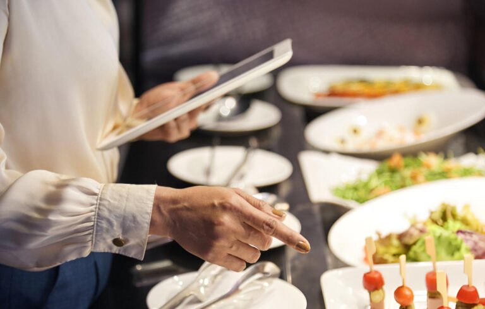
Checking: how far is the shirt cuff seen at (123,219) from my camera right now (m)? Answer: 0.945 m.
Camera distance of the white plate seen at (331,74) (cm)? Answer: 207.2 cm.
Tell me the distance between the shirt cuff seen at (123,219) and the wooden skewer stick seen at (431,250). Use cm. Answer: 31.0 cm.
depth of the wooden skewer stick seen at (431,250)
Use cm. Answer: 97.0 cm.
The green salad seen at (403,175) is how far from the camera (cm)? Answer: 137.3 cm.
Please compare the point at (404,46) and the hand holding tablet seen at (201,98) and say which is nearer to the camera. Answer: The hand holding tablet seen at (201,98).
